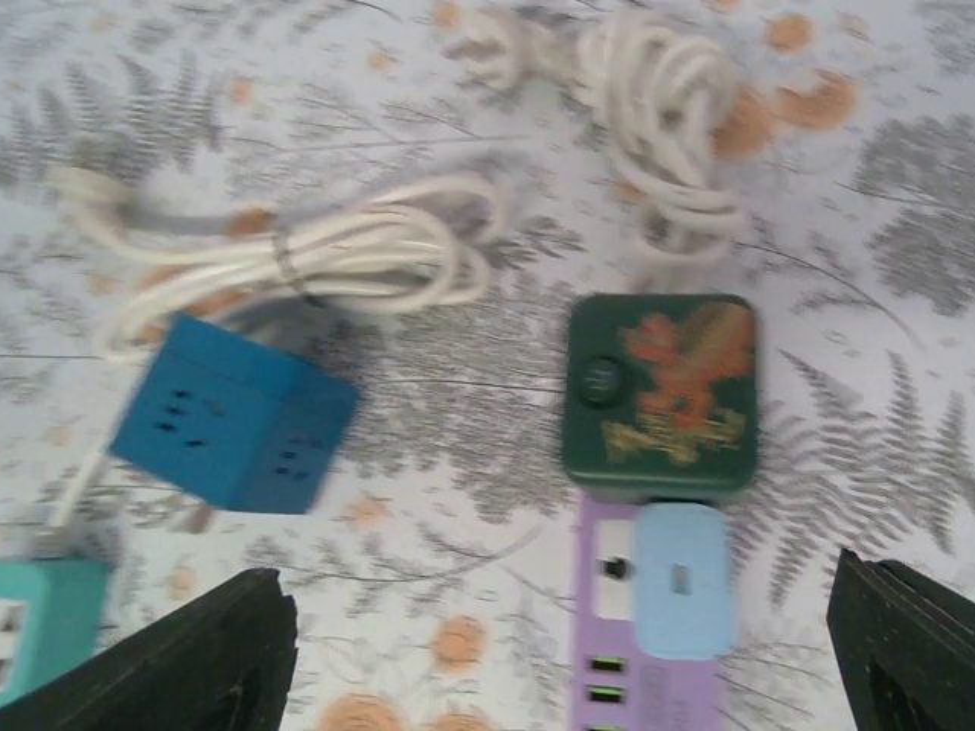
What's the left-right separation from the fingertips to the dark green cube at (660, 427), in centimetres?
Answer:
Right 2.2 centimetres
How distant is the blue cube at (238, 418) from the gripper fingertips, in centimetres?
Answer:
18.1 centimetres
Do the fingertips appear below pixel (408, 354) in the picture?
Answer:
Yes
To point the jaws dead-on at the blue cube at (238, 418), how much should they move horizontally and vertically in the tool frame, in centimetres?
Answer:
Left 12.1 centimetres / down 4.3 centimetres
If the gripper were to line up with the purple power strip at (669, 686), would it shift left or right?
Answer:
Right
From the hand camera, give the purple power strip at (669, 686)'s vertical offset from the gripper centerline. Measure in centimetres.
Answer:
Down 11.6 centimetres
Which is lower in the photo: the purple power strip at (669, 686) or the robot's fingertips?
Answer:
The purple power strip at (669, 686)
